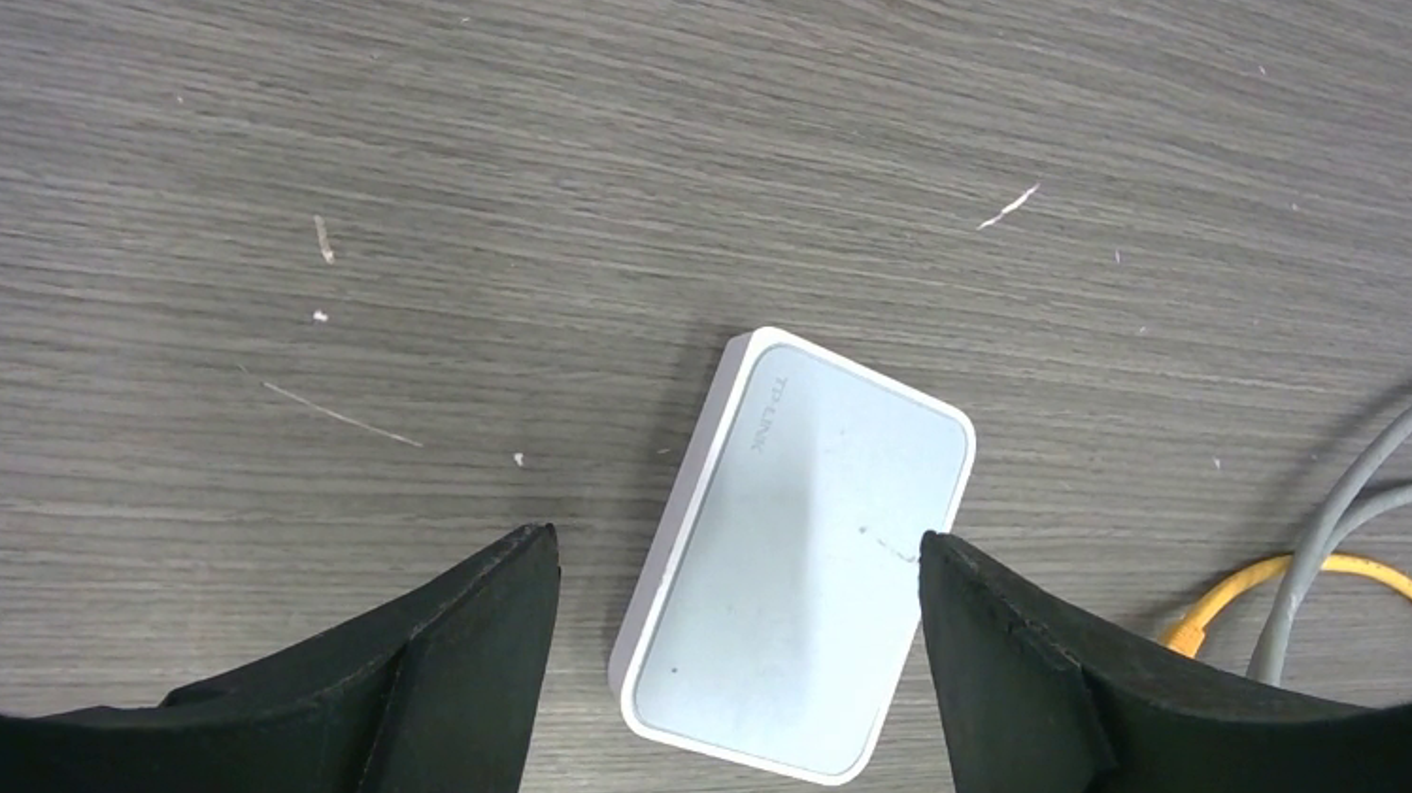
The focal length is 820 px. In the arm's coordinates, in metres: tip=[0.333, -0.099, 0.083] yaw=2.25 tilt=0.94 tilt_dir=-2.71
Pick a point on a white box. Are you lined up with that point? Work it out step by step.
White box: pixel (774, 612)
Going straight down, the gripper lands at: (675, 531)
Gap right in the image ≈ 0.025 m
Gap up in the image ≈ -0.020 m
Image right, in the arm's axes = (cos(yaw), sin(yaw)) = (cos(2.25), sin(2.25)) = (-0.628, 0.778)
Image up, in the arm's axes = (-sin(yaw), cos(yaw)) = (-0.778, -0.628)
Move = gap right × image right + gap up × image up = 0.025 × (-0.628, 0.778) + (-0.020) × (-0.778, -0.628) = (0.000, 0.032) m
Goal = tip + move = (0.333, -0.099) + (0.000, 0.032) = (0.333, -0.067) m
Length of the move = √(0.000² + 0.032²) = 0.032 m
Lined up (within 0.02 m)? 0.032 ≥ 0.02, so no
